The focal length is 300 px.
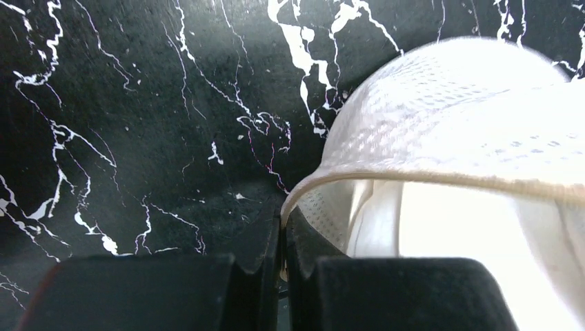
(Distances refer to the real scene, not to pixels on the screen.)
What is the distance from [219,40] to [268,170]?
0.281ft

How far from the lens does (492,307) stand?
3.0 cm

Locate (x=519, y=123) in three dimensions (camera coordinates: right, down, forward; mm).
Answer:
(65, -13, 82)

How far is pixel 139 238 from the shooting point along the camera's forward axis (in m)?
0.208

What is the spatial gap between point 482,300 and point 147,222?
8.30 inches

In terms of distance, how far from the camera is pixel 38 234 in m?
0.196

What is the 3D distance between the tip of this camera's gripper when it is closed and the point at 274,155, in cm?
5.7

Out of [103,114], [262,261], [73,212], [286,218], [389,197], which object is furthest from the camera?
[73,212]

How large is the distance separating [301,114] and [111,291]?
0.169 m

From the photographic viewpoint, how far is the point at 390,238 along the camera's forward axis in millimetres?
158

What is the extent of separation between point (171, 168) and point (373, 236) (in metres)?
0.130

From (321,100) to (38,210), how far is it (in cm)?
19.5

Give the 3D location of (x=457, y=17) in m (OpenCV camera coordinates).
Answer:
(0.105, -0.093, 0.181)

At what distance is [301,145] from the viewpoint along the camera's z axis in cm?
19.9

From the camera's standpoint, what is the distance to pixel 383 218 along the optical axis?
0.156 meters

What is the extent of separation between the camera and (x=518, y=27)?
189 mm

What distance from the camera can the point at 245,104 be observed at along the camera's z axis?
18.3cm

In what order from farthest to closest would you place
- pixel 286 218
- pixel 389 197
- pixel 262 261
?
pixel 389 197 → pixel 286 218 → pixel 262 261

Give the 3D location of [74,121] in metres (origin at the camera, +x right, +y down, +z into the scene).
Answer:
(-0.124, -0.027, 0.172)

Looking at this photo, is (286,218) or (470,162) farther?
(286,218)

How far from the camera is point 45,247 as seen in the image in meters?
0.201

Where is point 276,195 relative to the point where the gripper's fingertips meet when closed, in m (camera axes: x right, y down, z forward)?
(-0.005, 0.001, 0.062)

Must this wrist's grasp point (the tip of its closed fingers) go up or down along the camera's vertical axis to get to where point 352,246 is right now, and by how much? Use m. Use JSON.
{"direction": "down", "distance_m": 0.024}

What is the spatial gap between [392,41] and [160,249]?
0.210 metres

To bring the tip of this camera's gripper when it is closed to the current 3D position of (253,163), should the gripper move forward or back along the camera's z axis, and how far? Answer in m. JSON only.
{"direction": "forward", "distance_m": 0.050}

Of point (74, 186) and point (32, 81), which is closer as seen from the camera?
point (32, 81)
